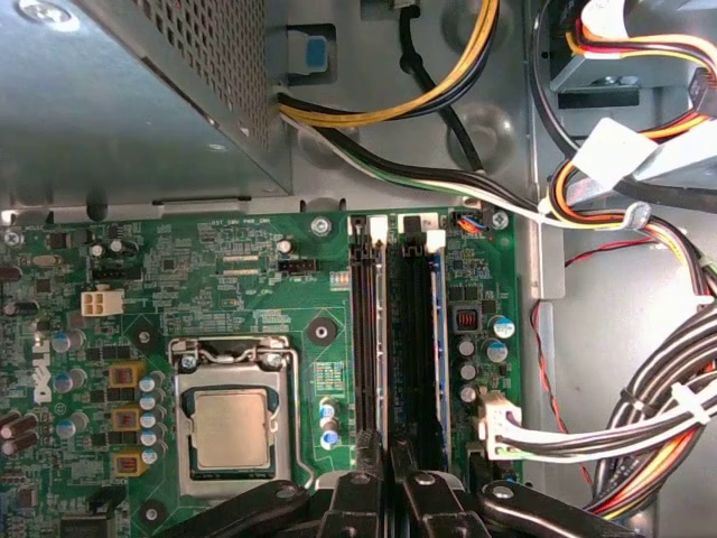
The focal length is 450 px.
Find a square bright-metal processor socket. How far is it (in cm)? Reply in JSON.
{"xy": [230, 426], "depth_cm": 18.0}
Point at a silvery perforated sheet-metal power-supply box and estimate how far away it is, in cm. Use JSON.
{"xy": [124, 91], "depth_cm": 8.0}
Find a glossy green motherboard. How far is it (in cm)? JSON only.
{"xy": [203, 258], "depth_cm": 18.6}
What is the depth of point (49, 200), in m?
0.183
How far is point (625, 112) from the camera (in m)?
0.184
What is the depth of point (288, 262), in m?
0.176
